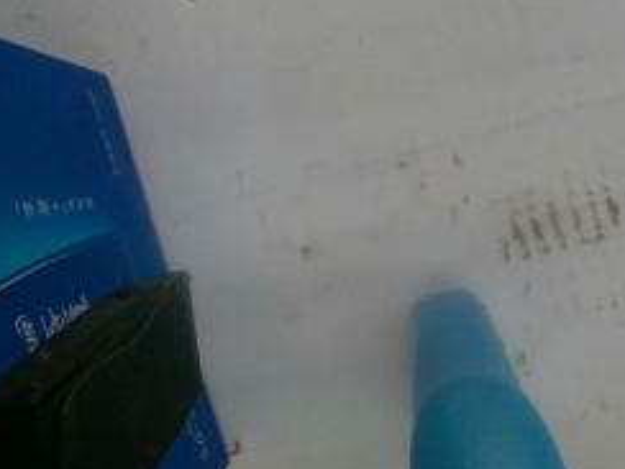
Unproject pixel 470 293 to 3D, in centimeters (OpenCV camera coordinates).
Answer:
(9.4, 3.5, 32.1)

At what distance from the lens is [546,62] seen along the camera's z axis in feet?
0.978

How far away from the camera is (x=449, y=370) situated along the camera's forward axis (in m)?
0.202

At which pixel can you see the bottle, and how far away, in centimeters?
[482,436], 17.1 centimeters

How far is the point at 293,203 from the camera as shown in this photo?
33.1cm

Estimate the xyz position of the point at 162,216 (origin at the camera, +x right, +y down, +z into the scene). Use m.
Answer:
(-0.087, -0.010, 0.345)

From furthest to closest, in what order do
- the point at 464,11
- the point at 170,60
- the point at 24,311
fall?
the point at 170,60 → the point at 464,11 → the point at 24,311

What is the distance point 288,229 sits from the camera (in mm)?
334

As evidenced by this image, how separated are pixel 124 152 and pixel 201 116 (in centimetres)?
4.7

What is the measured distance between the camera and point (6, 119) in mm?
243

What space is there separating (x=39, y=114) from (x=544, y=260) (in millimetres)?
268

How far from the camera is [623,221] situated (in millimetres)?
302

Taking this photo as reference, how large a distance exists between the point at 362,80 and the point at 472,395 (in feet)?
0.646

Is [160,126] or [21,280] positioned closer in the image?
[21,280]

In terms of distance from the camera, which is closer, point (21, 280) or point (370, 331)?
point (21, 280)

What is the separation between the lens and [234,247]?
340 mm

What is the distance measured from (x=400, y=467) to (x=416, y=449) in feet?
0.581

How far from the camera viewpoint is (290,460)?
0.353 meters
